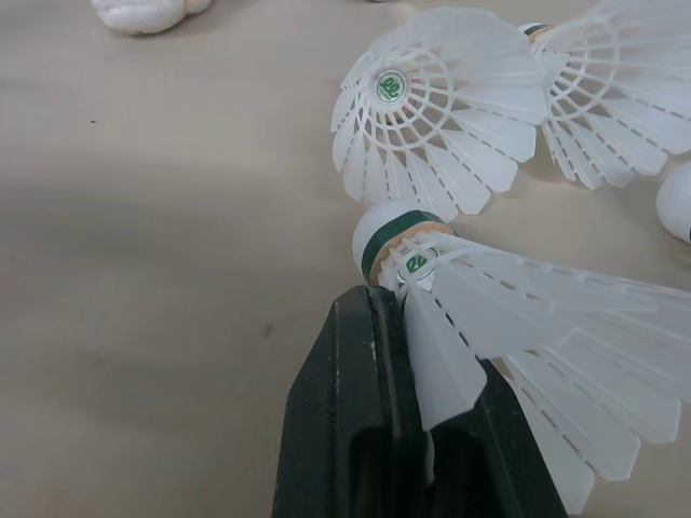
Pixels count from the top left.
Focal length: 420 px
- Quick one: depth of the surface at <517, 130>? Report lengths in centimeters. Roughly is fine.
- 15 cm.
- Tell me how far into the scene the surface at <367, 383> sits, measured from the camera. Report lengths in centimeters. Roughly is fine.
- 6 cm.
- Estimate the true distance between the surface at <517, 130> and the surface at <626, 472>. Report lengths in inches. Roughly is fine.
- 4 in.
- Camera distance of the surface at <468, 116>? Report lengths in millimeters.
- 159 mm.
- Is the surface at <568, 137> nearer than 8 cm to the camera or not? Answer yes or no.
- No.
